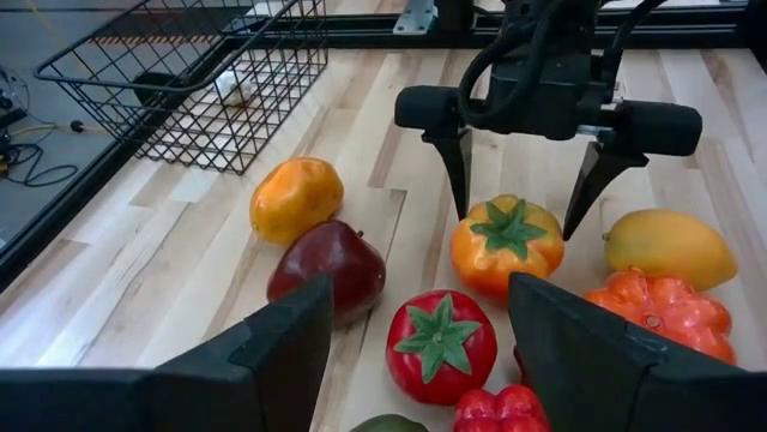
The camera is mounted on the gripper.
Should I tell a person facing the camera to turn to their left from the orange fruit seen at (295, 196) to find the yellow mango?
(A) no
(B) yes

B

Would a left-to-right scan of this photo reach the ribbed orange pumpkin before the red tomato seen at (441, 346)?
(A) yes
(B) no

B

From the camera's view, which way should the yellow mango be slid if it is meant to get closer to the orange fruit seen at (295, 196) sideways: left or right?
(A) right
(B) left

B

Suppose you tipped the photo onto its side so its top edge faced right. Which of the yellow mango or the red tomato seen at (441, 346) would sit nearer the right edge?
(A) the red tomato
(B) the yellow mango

B

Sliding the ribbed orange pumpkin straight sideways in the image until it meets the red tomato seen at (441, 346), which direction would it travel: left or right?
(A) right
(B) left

B

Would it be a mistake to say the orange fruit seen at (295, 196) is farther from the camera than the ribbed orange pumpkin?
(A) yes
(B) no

B

